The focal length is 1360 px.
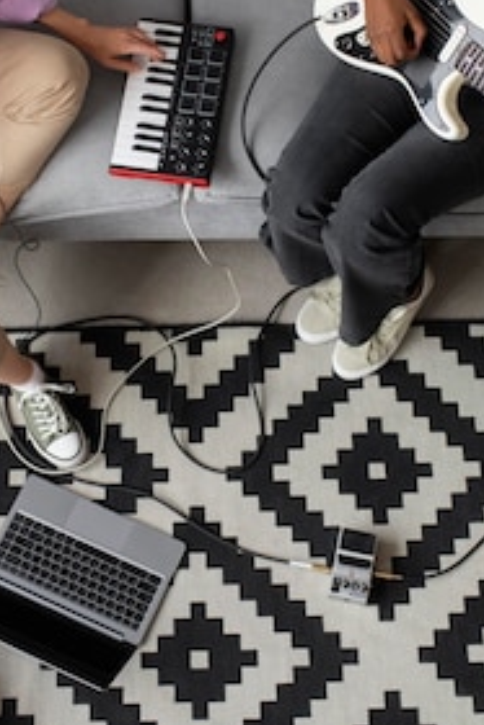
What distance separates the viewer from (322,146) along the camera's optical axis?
83.6 inches

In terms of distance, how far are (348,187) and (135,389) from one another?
0.58 m

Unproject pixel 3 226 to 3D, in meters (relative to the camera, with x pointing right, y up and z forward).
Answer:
(-0.39, 0.22, 2.22)

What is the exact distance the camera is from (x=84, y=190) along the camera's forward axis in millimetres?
2161

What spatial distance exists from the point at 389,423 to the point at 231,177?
1.86 ft

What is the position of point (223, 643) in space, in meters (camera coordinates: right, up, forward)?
(-0.03, -0.47, 2.33)

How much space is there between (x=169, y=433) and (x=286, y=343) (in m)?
0.27

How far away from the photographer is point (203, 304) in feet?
8.27

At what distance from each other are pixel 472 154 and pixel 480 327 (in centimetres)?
50

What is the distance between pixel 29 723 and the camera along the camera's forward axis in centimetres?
228

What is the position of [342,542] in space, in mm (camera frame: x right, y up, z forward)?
(171, -303, 2347)

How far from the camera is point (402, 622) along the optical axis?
7.69 ft

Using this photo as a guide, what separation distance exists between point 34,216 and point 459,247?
83 cm

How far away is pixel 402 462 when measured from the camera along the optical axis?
2433 mm

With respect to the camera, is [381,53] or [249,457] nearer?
[381,53]

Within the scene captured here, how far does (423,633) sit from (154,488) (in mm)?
519

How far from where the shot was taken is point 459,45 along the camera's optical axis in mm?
1998

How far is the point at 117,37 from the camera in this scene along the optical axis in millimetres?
2146

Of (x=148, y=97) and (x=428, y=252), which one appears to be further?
(x=428, y=252)

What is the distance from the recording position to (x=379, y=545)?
238cm
